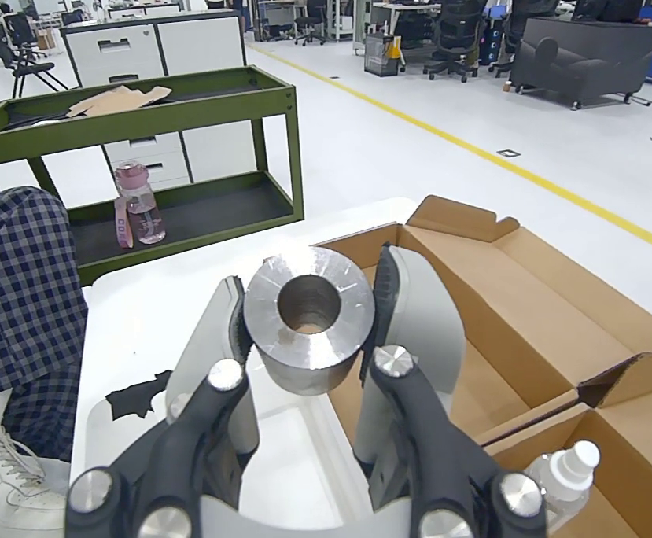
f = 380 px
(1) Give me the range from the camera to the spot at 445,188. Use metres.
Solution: roughly 2.144 m
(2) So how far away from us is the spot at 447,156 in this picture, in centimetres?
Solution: roughly 253.7 cm
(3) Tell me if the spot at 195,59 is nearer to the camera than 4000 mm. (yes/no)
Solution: yes
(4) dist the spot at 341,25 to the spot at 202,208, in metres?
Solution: roughly 6.088 m
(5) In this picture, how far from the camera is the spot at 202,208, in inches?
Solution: roughly 45.6 in
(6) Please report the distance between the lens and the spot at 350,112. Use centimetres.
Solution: roughly 337.4 cm
